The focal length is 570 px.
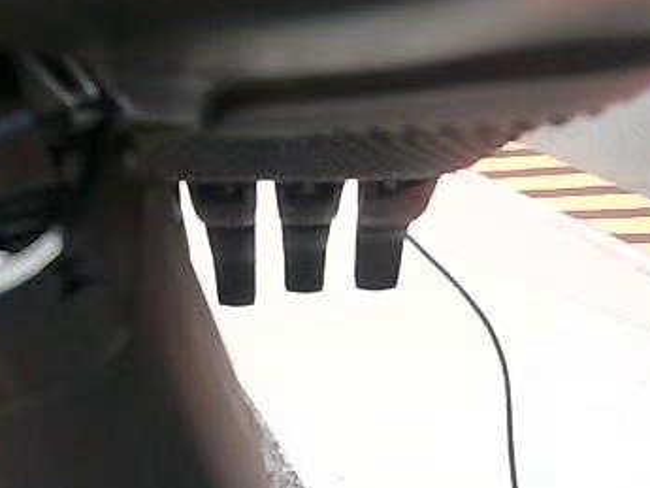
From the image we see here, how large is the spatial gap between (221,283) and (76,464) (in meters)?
0.08

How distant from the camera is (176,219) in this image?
67 mm

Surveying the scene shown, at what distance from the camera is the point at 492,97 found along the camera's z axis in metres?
0.06

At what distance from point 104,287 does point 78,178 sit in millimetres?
11

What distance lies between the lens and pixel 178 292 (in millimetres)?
65

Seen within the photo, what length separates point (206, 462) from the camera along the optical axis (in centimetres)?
6.7

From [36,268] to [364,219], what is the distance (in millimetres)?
73

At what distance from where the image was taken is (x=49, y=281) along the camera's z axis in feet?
0.17

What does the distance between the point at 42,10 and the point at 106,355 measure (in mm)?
32

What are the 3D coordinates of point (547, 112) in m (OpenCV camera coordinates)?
(0.021, -0.012, 0.061)

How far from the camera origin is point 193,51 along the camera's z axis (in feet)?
0.16

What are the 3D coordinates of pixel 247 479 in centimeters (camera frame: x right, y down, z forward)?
(-1.1, 3.3, 7.6)

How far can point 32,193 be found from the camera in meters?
0.05

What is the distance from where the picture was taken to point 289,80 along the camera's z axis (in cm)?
5.2

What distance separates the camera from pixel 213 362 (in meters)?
0.07

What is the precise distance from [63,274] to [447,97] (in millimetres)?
40

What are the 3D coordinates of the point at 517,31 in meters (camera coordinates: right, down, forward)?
(0.015, -0.017, 0.052)
